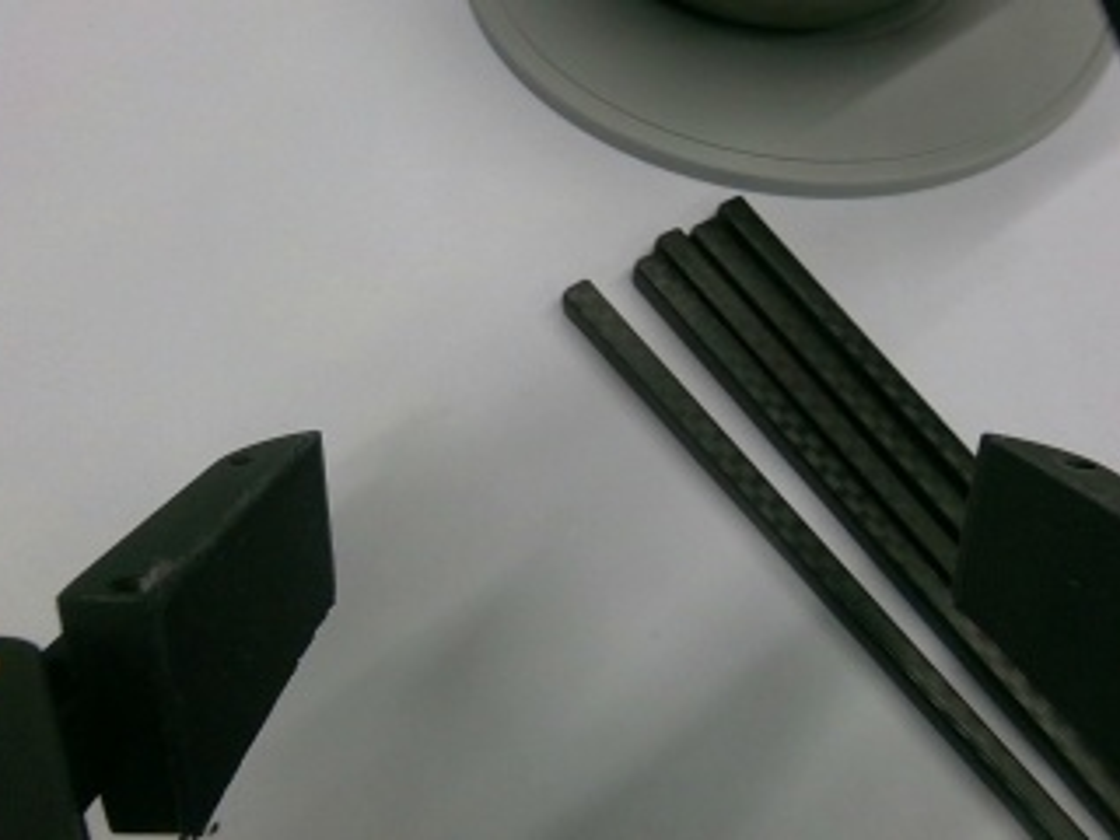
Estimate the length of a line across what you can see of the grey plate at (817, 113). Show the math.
Actual span: about 11.8 cm
Edge pixels: (544, 98), (1083, 98)
Span in pixels = 1083 - 544 = 539 px
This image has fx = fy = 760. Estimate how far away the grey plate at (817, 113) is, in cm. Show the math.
Depth = focal length * actual span / span in pixels = 760 * 11.8 / 539 = 16.6 cm
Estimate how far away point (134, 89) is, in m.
0.167
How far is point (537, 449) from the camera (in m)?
0.133
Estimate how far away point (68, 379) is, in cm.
13.8
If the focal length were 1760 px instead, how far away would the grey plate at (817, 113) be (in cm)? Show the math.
Depth = focal length * actual span / span in pixels = 1760 * 11.8 / 539 = 38.5 cm
